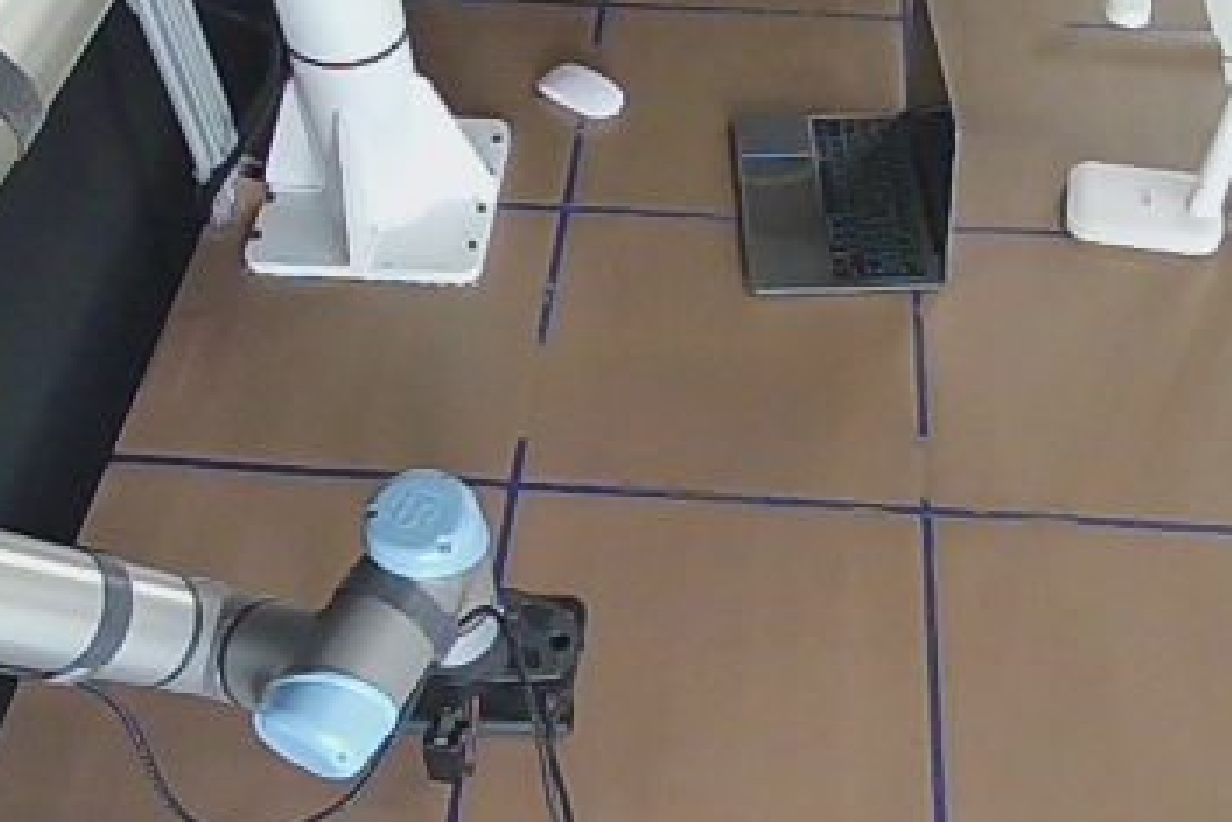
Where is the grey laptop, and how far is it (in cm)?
(866, 197), 149.3 cm
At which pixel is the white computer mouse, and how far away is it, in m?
(589, 92), 1.570 m
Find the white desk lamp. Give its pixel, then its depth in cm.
(1107, 208), 145.3 cm
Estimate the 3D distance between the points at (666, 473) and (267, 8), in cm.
61.0
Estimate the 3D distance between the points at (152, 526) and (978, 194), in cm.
97.0
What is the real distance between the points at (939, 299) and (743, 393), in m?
0.252
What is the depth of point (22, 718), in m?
1.111
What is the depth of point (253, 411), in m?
1.310
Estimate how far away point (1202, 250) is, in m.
1.435
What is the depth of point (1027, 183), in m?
1.512
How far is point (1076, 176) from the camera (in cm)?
150.0
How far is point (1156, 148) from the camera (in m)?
1.557
